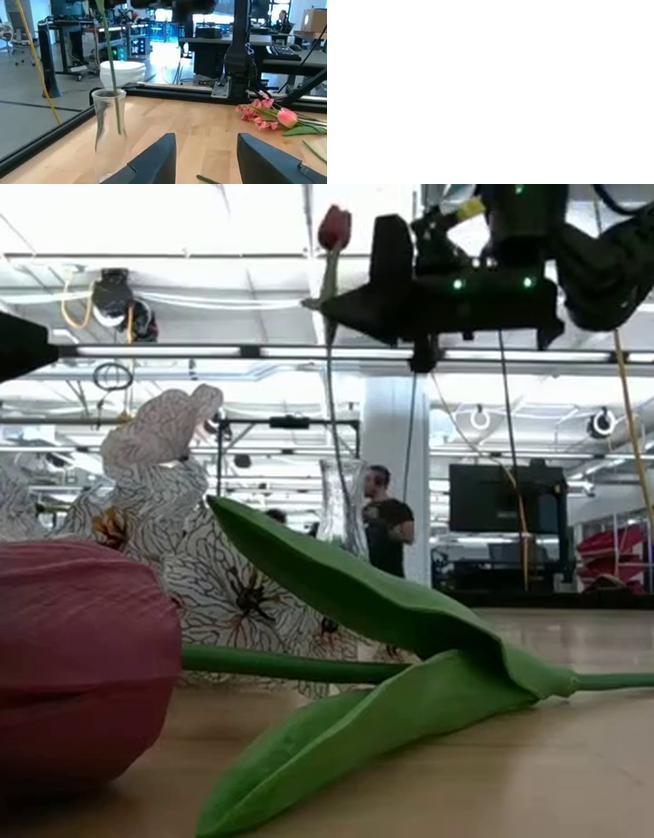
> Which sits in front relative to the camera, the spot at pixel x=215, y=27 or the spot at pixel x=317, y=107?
That's the spot at pixel x=317, y=107.
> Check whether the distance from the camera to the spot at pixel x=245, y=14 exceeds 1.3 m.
No
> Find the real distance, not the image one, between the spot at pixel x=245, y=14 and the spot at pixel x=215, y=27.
Close to 0.73 m.
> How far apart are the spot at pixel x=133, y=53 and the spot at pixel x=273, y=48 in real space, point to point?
4.25 m or so.
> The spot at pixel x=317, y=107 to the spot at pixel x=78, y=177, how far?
The distance is about 0.67 m.
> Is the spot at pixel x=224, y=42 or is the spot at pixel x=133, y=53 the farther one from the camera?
The spot at pixel x=133, y=53 is further.
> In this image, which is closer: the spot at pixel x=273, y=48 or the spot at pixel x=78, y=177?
The spot at pixel x=78, y=177 sits closer.
